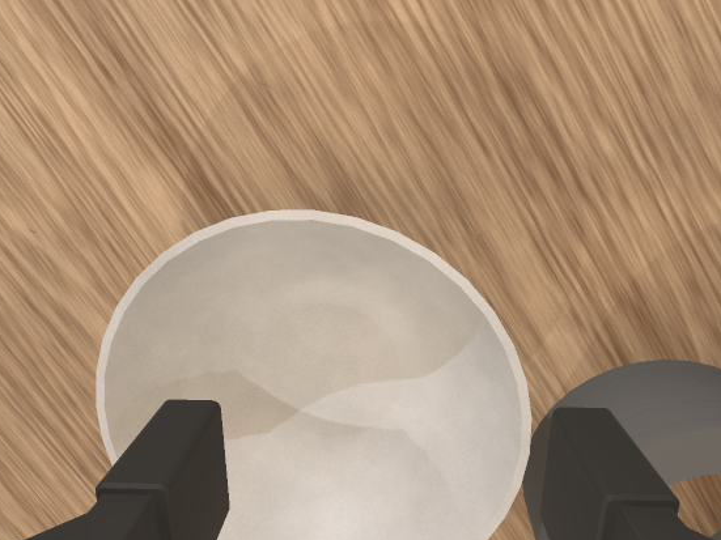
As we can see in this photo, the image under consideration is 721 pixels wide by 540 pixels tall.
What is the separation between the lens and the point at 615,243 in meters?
0.186

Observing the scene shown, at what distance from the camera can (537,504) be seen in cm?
18.7

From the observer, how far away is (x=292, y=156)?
0.632 feet

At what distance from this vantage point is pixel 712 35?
16.5 centimetres

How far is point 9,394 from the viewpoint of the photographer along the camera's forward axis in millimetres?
236

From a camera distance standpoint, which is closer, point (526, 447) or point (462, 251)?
point (526, 447)

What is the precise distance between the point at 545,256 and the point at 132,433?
167mm

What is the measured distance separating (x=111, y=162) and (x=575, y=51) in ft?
0.581

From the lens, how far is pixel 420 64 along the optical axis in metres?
0.179

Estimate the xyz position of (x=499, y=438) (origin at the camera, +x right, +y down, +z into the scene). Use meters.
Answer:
(0.048, 0.059, 0.174)

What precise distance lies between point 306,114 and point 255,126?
0.066ft

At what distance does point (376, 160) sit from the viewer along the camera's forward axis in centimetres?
18.9

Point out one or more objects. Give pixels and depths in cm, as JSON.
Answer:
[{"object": "bowl", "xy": [327, 395], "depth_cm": 21.2}]

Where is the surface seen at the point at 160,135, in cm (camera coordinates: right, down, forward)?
(-7.7, -5.2, 19.7)

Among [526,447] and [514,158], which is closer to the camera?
[526,447]

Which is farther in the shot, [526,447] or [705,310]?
[705,310]

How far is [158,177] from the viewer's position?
20.1 cm

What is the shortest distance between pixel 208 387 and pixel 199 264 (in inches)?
2.41
